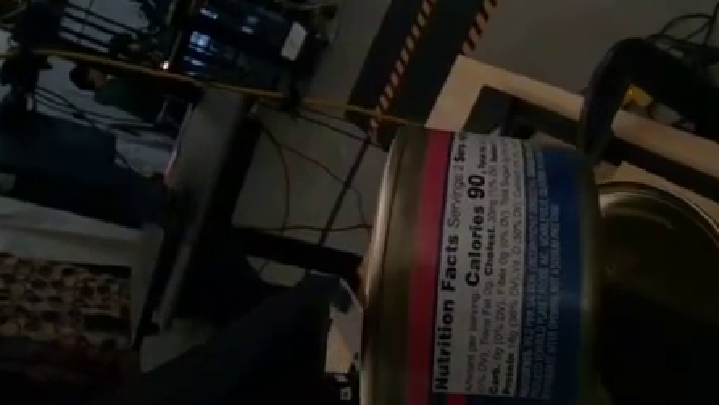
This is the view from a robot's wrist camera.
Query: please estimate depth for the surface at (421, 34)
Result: roughly 96.9 inches
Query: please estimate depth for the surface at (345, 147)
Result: roughly 105.5 inches
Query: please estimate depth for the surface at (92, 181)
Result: roughly 34.2 inches
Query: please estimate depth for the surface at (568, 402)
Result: roughly 3.6 inches
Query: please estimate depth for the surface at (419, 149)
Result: roughly 4.1 inches
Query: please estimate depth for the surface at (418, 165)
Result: roughly 4.0 inches
